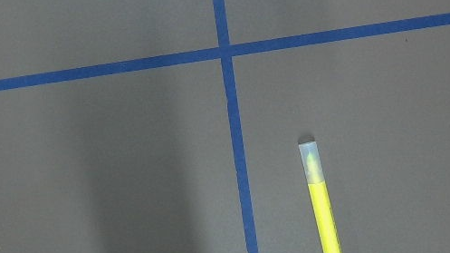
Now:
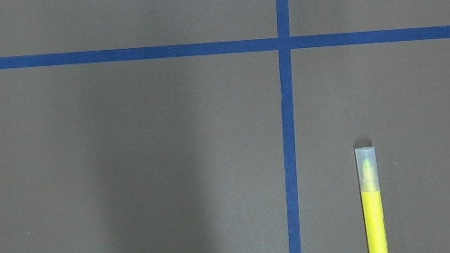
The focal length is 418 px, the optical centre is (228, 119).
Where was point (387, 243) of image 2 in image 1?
[337, 232]
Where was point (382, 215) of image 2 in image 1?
[329, 205]
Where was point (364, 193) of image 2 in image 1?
[310, 185]
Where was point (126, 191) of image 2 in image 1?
[89, 201]
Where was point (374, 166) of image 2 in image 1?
[317, 159]
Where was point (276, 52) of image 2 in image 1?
[219, 60]
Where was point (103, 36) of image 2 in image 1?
[59, 58]
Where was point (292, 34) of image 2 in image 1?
[231, 43]
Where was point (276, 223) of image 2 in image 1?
[232, 220]
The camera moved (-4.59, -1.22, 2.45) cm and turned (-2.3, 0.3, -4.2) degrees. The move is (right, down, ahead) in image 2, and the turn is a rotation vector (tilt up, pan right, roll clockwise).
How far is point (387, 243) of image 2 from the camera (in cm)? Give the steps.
Match in image 1: (337, 232)
Lens distortion: small
With the camera's turn undone = (337, 232) rotated by (2.3, -0.3, 4.2) degrees = (326, 222)
Parallax in x = 326 − 387 = -61 px
Pixels from centre = 326 − 228 = 98 px
Depth = (focal length × move right − pixels from centre × move ahead) / parallax = (418 × (-4.59) − 98 × 2.45) / (-61) = (-1918.62 − 240.1) / (-61) = -2158.72 / (-61) = 35.4 cm
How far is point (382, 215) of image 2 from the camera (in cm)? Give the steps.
Match in image 1: (329, 205)
Lens distortion: small
With the camera's turn undone = (329, 205) rotated by (2.3, -0.3, 4.2) degrees = (320, 195)
Parallax in x = 320 − 382 = -62 px
Pixels from centre = 320 − 228 = 92 px
Depth = (focal length × move right − pixels from centre × move ahead) / parallax = (418 × (-4.59) − 92 × 2.45) / (-62) = (-1918.62 − 225.4) / (-62) = -2144.02 / (-62) = 34.6 cm
